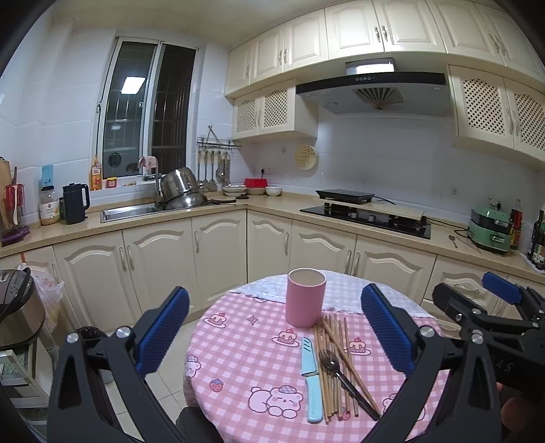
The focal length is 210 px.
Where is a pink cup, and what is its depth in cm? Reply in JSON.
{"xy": [305, 291], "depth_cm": 39.1}
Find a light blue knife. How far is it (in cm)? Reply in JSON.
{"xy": [315, 406], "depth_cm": 22.1}
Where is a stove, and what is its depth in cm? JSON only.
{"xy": [419, 228], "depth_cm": 94.5}
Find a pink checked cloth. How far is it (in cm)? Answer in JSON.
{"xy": [245, 379], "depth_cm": 27.7}
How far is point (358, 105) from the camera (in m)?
1.20
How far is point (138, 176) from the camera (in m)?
1.37
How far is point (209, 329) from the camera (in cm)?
39.1
